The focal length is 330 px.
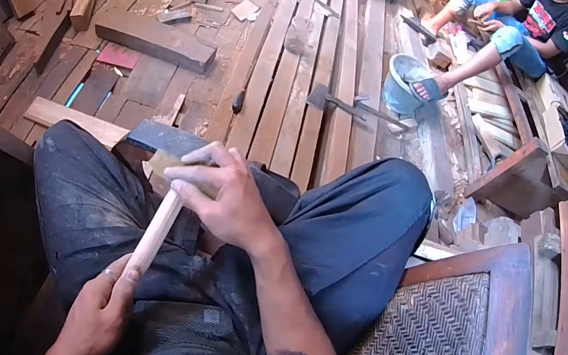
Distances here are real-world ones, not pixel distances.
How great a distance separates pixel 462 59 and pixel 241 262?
7.652ft

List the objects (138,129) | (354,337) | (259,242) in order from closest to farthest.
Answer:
(259,242)
(354,337)
(138,129)

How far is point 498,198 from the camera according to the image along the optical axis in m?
1.50

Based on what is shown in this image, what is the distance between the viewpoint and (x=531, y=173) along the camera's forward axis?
1.27m

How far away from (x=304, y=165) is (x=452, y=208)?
826 millimetres

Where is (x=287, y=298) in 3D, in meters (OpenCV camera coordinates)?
(0.005, 0.141, 0.372)

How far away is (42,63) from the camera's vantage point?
1124 mm

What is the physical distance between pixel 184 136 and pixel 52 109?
927 millimetres

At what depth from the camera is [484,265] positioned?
34.9 centimetres

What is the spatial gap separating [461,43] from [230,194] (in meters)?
2.43

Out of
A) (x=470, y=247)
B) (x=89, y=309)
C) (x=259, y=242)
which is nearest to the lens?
(x=89, y=309)

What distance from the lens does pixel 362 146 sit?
1.35 metres

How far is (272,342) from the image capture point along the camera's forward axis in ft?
1.25

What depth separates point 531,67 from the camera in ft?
4.46

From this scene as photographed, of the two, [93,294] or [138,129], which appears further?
[138,129]

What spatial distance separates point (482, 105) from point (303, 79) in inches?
48.17

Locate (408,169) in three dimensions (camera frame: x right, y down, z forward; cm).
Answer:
(18.4, -1.1, 47.0)

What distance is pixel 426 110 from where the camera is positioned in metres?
1.57

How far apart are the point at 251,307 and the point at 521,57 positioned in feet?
6.25

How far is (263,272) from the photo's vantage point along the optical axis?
15.07 inches

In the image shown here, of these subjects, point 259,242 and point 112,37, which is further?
point 112,37

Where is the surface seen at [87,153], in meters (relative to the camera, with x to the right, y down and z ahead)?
(-0.338, -0.042, 0.506)

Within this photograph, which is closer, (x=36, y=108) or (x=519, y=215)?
(x=36, y=108)
